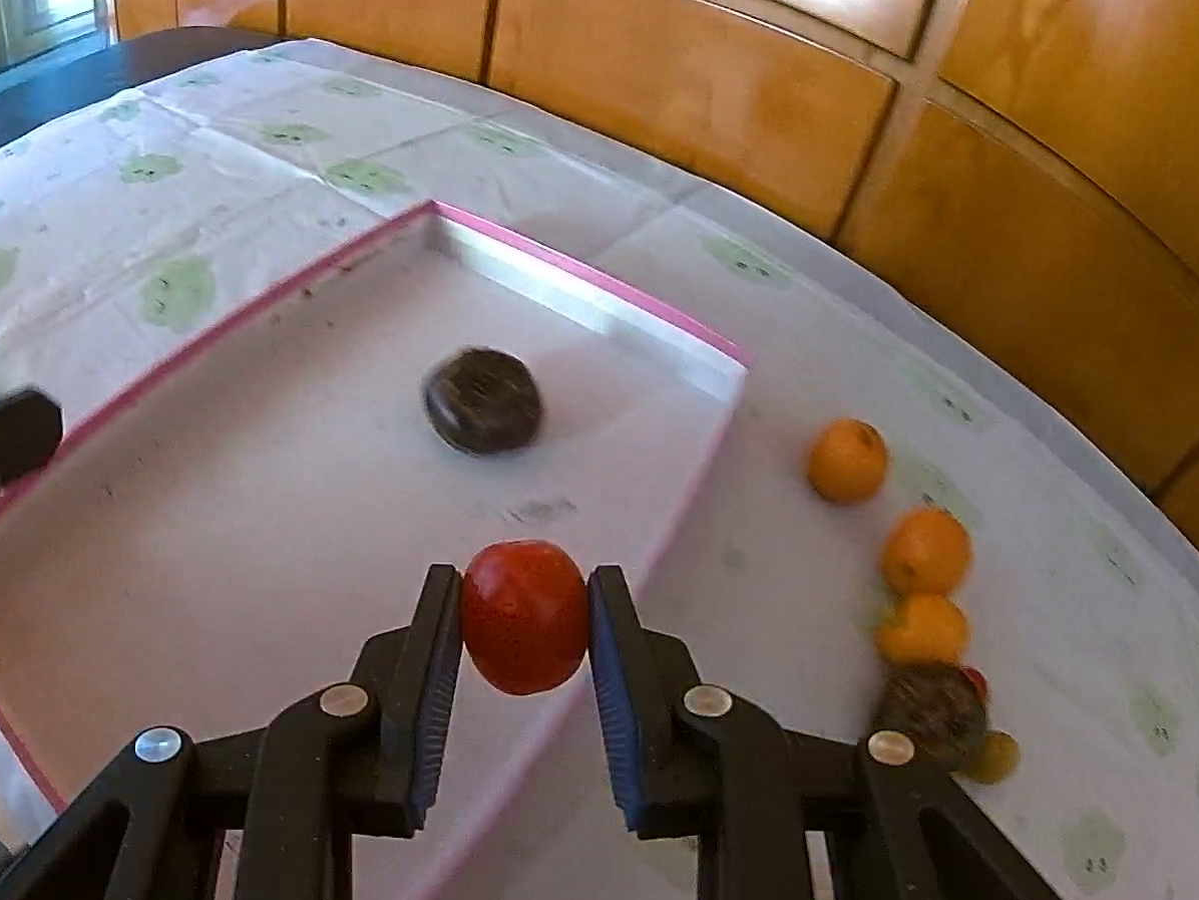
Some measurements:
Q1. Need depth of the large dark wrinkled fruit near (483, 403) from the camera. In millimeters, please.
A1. 231 millimeters.

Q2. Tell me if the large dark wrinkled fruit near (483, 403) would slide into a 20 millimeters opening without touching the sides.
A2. No.

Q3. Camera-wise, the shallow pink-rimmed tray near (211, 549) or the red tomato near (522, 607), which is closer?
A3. The red tomato.

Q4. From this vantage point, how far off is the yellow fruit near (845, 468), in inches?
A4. 9.7 inches.

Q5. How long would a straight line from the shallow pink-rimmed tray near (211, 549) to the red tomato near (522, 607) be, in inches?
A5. 5.8 inches.

